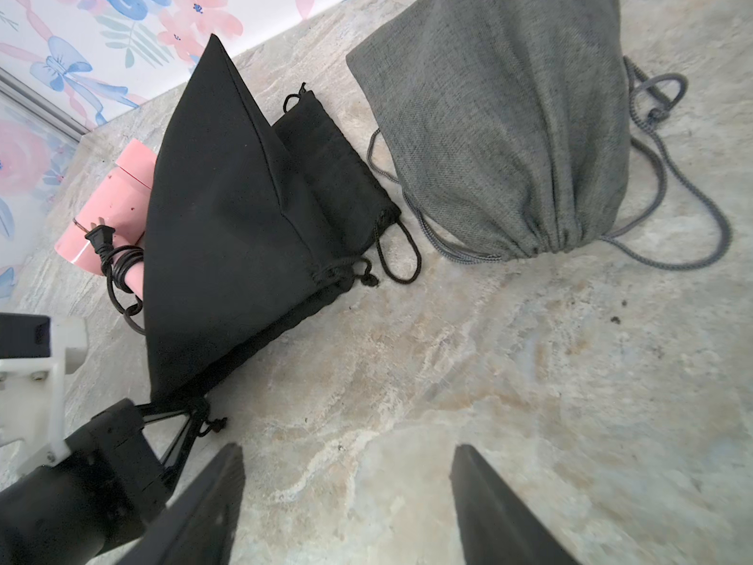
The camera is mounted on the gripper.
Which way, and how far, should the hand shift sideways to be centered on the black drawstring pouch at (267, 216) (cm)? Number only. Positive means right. -7.3
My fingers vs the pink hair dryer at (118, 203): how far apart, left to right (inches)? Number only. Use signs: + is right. -11.2
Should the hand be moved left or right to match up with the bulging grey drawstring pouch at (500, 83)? right
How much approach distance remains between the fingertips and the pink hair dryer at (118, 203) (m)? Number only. 0.322
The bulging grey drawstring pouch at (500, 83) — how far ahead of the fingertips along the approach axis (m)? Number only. 0.189
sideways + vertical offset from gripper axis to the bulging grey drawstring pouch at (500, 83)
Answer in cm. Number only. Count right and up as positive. (10.0, 10.1)
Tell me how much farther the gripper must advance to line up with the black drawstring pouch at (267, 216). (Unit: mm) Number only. 201
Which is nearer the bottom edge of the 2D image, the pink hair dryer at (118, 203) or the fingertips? the fingertips
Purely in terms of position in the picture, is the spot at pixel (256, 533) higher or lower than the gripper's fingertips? lower
